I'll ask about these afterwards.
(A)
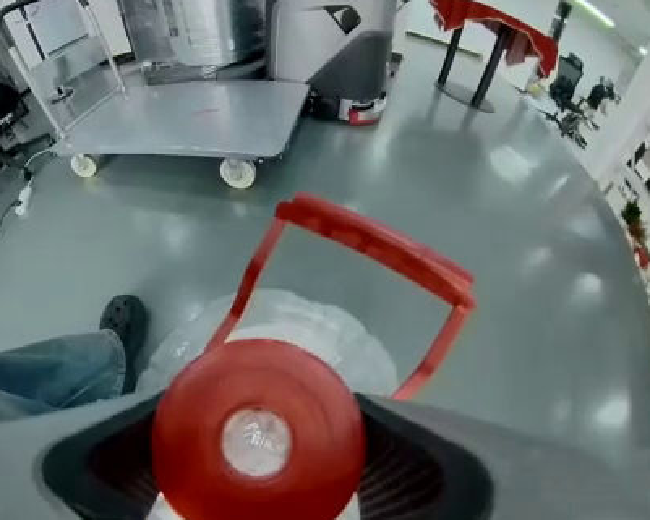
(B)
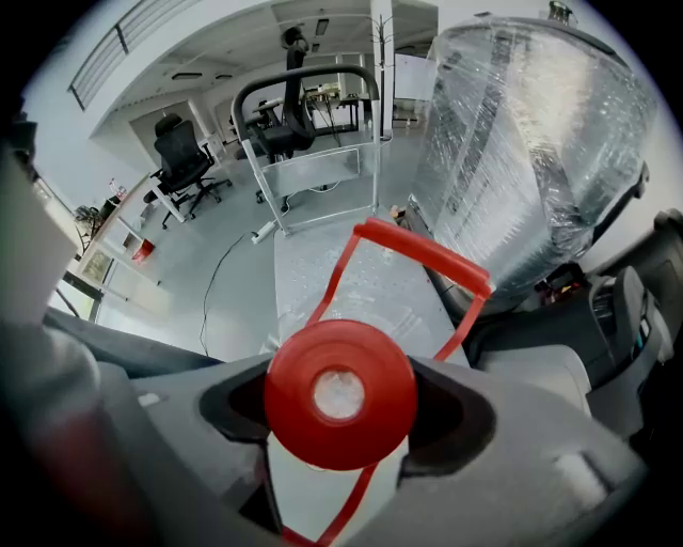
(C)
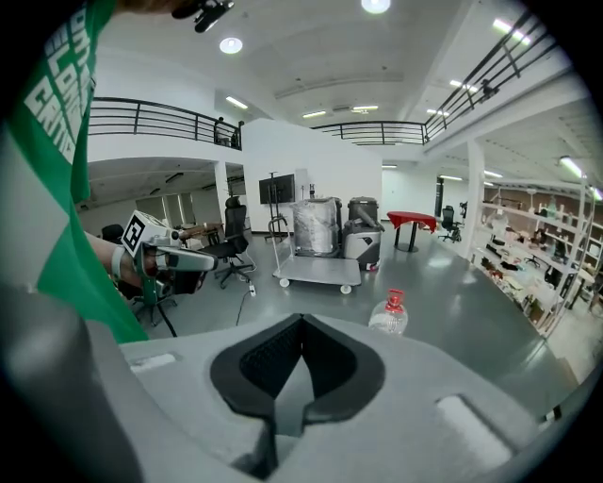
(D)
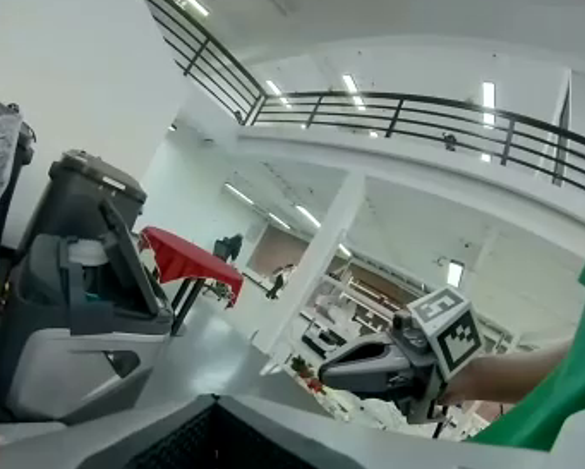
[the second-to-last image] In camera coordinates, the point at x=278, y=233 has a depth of 4076 mm.
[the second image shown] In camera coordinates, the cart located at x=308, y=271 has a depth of 662 mm.
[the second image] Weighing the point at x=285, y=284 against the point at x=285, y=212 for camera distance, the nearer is the point at x=285, y=284.
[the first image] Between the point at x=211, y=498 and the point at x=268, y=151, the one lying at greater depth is the point at x=268, y=151.
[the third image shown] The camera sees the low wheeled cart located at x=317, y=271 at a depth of 1798 mm.
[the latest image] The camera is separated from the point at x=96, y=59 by 1434 mm.
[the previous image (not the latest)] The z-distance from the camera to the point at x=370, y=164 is 2847 mm.
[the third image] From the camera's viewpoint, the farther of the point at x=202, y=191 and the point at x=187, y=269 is the point at x=202, y=191.
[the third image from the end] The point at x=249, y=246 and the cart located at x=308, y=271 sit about 632 mm from each other.
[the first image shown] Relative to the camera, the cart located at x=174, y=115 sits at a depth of 757 mm.
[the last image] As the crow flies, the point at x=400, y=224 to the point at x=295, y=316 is 2638 mm.
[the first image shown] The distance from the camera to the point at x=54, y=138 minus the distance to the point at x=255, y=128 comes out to 196 mm.
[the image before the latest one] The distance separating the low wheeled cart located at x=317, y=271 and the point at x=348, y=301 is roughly 528 mm.
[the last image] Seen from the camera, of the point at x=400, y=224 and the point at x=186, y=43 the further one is the point at x=400, y=224.
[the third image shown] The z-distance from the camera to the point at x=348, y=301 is 1476 mm.
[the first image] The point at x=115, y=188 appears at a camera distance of 746 mm.
